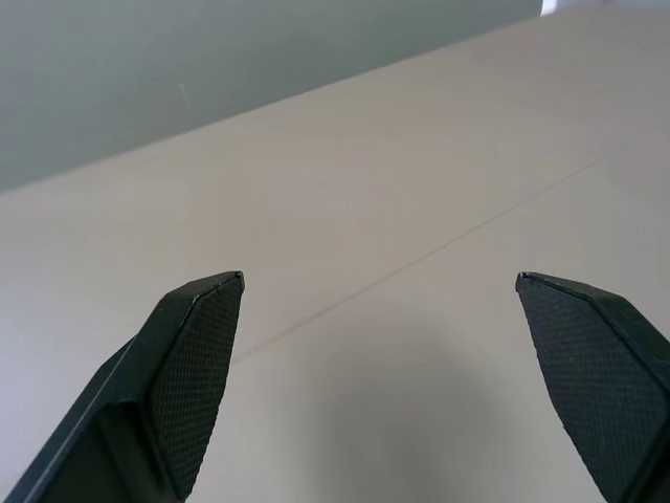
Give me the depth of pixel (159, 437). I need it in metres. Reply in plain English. Maybe 0.061m.
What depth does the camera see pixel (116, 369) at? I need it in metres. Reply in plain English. Depth: 0.062m.
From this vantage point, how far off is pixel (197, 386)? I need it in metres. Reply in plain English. Pixel (197, 386) sits about 0.073m away.
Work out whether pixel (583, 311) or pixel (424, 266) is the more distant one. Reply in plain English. I'd go with pixel (424, 266).
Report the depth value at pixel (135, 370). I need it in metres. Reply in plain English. Pixel (135, 370) sits about 0.061m away.
